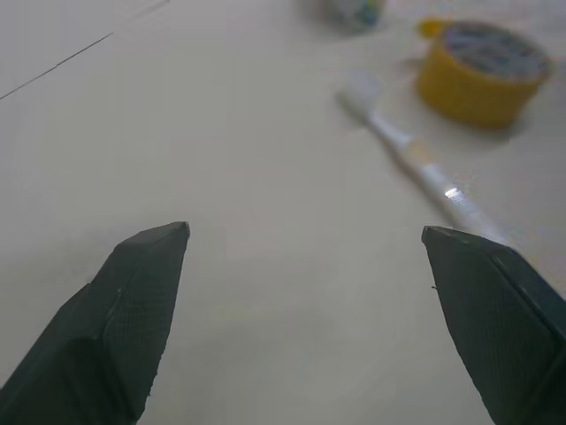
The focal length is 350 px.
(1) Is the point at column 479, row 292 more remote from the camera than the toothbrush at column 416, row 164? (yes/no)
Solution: no
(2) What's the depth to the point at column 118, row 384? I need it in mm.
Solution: I'd estimate 61mm.
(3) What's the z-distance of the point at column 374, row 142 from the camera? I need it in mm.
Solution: Around 273mm.
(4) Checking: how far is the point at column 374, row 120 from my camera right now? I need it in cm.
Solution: Approximately 28.7cm.
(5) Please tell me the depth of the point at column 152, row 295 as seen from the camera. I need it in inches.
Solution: Its depth is about 2.9in.
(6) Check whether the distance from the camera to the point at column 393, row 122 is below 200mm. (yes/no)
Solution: no
